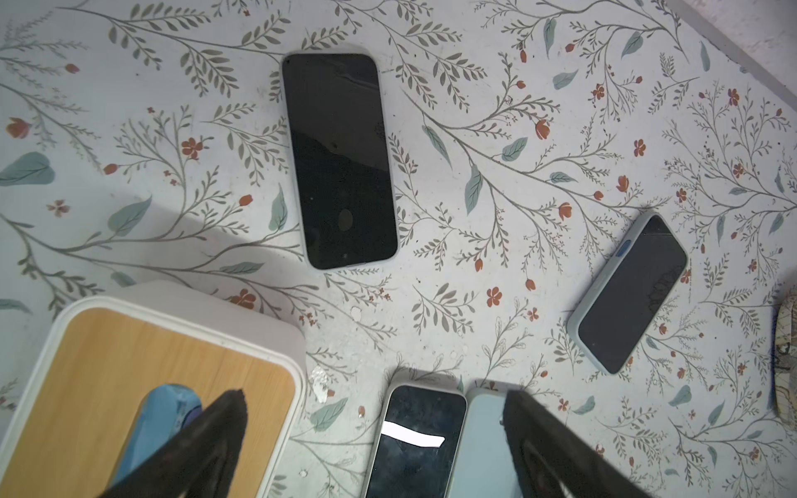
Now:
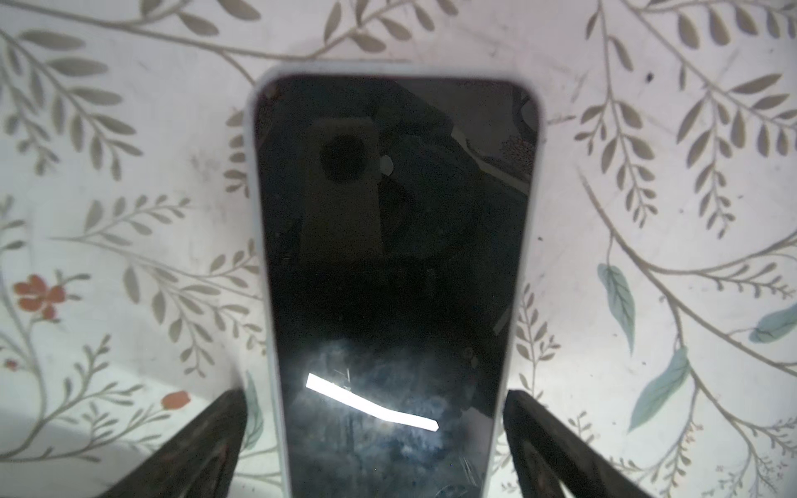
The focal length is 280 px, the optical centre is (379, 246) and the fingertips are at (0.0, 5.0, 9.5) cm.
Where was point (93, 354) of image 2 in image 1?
[210, 175]
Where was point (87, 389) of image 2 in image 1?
[205, 194]
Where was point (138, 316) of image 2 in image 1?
[232, 155]
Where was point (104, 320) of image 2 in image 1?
[217, 158]
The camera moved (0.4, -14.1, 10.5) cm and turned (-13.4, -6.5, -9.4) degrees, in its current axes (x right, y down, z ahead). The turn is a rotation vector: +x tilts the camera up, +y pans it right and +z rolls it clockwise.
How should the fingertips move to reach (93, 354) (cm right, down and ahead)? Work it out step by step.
Match in image 1: (210, 175)
Lens distortion: small
Corrected for the turn = (210, 175) rotated by (13.4, 6.5, 9.4) degrees = (256, 80)
Parallax in y = 80 - 354 = -274 px
Pixels from centre = 80 - 246 = -166 px
Depth = (focal length * move down - pixels from centre * move ahead) / parallax = (280 * (-14.1) - (-166) * 10.5) / (-274) = (-3948 - (-1743)) / (-274) = -2205 / (-274) = 8.0 cm
Right of the camera ≈ -8.2 cm
Down from the camera ≈ 2.9 cm
Offset = (right, down, depth) - fingertips = (-8.2, 2.9, 8.0) - (0.0, 5.0, 9.5) = (-8.2, -2.1, -1.5) cm
Is that point where the fingertips would close? no
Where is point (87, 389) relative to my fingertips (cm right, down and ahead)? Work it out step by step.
Match in image 1: (205, 194)
Lens distortion: small
Corrected for the turn = (205, 194) rotated by (13.4, 6.5, 9.4) degrees = (250, 101)
Parallax in y = 101 - 389 = -288 px
Pixels from centre = 101 - 246 = -145 px
Depth = (focal length * move down - pixels from centre * move ahead) / parallax = (280 * (-14.1) - (-145) * 10.5) / (-288) = (-3948 - (-1522.5)) / (-288) = -2425.5 / (-288) = 8.4 cm
Right of the camera ≈ -8.8 cm
Down from the camera ≈ 4.1 cm
Offset = (right, down, depth) - fingertips = (-8.8, 4.1, 8.4) - (0.0, 5.0, 9.5) = (-8.8, -0.9, -1.1) cm
Is that point where the fingertips would close? no
